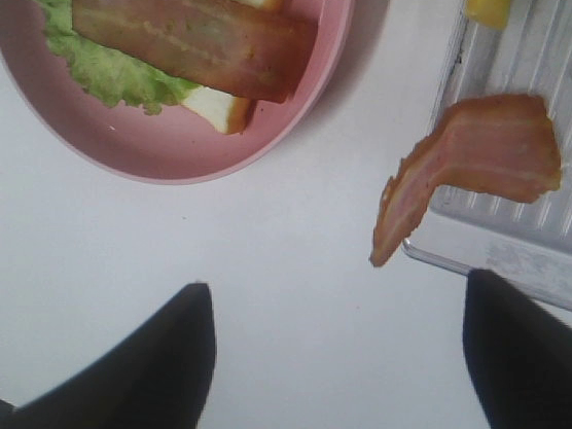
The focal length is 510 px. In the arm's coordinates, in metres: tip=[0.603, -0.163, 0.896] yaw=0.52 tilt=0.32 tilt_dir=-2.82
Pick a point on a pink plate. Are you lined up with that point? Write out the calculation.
Pink plate: pixel (172, 146)
Where the gripper would land: (382, 217)
Error right in the image ~ -0.133 m
Error up in the image ~ -0.003 m
Image right, in the arm's axes = (cos(yaw), sin(yaw)) = (cos(0.52), sin(0.52)) = (0.868, 0.497)
Image up, in the arm's axes = (-sin(yaw), cos(yaw)) = (-0.497, 0.868)
Move = error right * image right + error up * image up = -0.133 * (0.868, 0.497) + (-0.003) * (-0.497, 0.868) = (-0.114, -0.069) m
Goal = tip + move = (0.603, -0.163) + (-0.114, -0.069) = (0.489, -0.232) m
Distance to move = sqrt((-0.114)**2 + (-0.069)**2) = 0.133 m
Lined up (within 0.02 m)? 0.133 >= 0.02, so no
